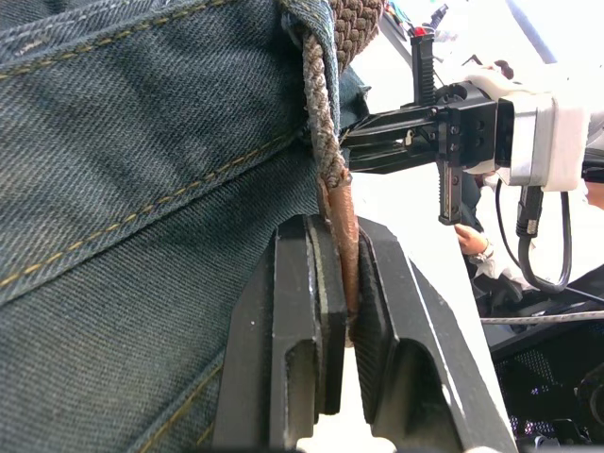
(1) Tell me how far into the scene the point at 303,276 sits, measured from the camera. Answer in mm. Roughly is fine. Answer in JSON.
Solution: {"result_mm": 65}
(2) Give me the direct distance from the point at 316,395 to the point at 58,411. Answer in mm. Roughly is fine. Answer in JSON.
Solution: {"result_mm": 46}
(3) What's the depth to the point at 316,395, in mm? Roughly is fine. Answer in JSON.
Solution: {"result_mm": 64}
